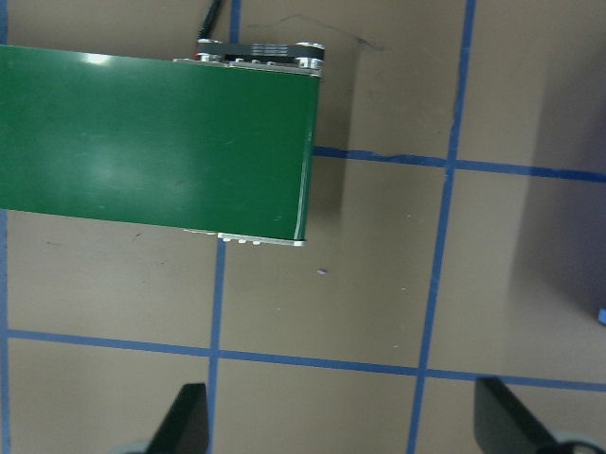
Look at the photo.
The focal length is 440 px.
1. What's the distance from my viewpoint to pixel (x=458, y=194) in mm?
475
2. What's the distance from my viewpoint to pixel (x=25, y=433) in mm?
520
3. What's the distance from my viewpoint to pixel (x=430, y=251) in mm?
484
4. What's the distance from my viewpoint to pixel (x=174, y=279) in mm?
490
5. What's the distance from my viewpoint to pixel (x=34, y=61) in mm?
396
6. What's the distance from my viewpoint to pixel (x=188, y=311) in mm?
496
